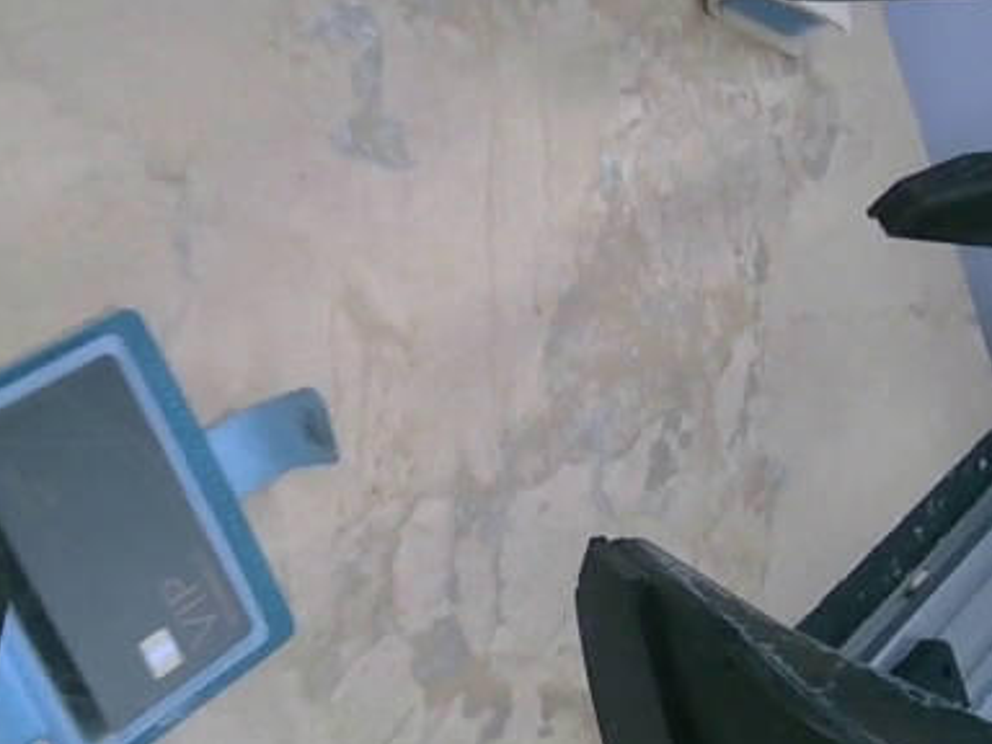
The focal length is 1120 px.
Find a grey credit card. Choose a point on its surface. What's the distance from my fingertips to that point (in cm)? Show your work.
Where the fingertips would meet: pixel (289, 556), depth ≈ 14.8 cm
Grey credit card: pixel (60, 471), depth ≈ 28.0 cm
Ahead = object depth - fingertip depth = 28.0 - 14.8 = 13.2 cm
Right of the fingertips ≈ -6.4 cm
Down from the fingertips ≈ 0.1 cm
Straight-line distance = sqrt(ahead^2 + right^2 + down^2) = sqrt(13.2^2 + (-6.4)^2 + 0.1^2) = 14.7 cm
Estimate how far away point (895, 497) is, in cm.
52.5
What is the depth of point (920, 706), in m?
0.088
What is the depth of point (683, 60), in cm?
46.6
